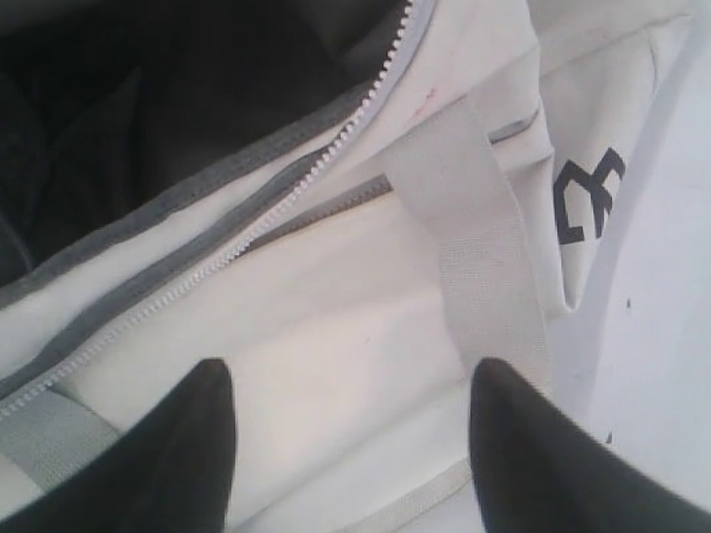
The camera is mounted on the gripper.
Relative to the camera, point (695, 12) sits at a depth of 0.298m.
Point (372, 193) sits 0.260m from the camera.
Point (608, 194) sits 0.269m from the camera.
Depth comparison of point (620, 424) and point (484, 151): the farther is point (620, 424).
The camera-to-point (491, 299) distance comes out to 0.256m.
